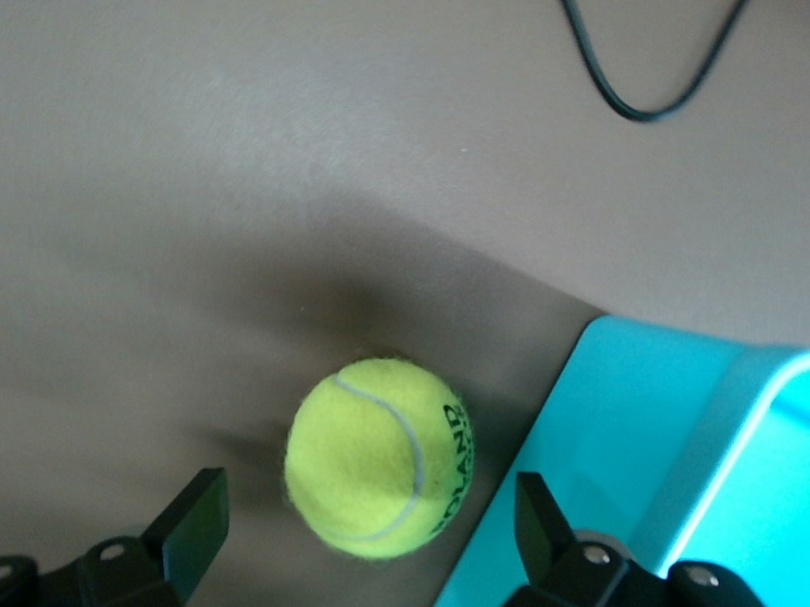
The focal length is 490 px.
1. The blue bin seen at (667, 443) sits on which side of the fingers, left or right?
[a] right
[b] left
a
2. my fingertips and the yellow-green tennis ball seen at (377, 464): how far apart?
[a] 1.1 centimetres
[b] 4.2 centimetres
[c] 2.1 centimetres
c
